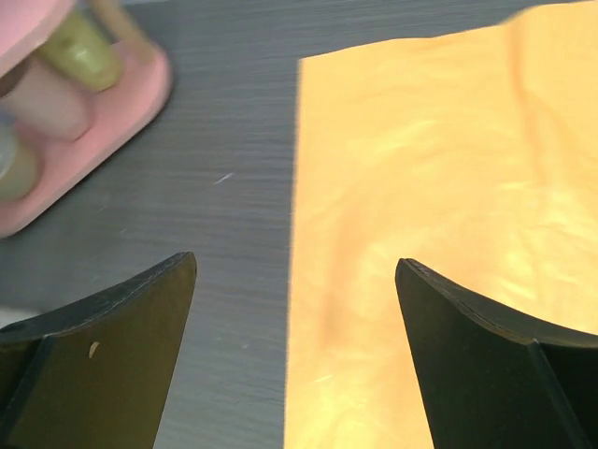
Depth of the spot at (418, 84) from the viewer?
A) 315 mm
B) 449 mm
B

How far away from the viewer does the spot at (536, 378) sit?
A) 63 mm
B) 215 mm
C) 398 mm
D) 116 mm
A

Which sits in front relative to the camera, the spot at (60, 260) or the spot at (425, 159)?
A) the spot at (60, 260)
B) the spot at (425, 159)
B

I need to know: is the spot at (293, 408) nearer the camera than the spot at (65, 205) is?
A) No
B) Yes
B

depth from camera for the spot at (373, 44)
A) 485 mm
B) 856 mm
A

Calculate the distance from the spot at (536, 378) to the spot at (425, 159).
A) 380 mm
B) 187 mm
A

